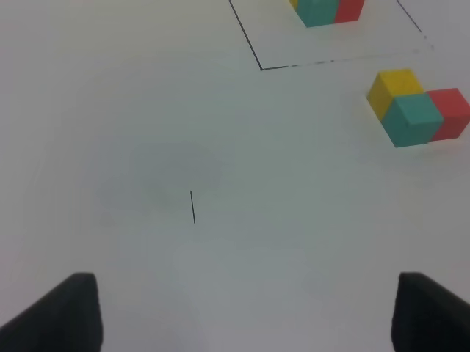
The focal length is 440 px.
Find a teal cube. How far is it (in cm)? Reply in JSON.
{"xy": [412, 121], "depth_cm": 45.7}
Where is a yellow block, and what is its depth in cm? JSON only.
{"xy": [393, 83], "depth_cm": 48.4}
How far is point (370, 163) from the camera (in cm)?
46.6
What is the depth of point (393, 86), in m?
0.483
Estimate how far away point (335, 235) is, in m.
0.412
